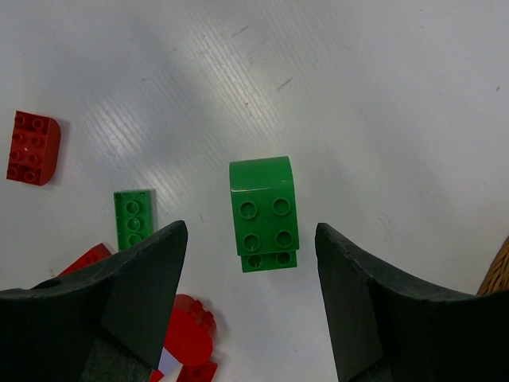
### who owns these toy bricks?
Can't tell who owns them from the photo.

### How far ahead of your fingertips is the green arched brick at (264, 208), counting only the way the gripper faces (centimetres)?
1.1

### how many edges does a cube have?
12 edges

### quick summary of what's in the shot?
Red and green toy bricks are scattered on a pale surface, with a green studded piece between two dark gripper fingers and a brown textured edge at the right.

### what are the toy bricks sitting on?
a pale grey tabletop-like surface

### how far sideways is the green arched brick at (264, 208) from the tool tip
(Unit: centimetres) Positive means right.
0.7

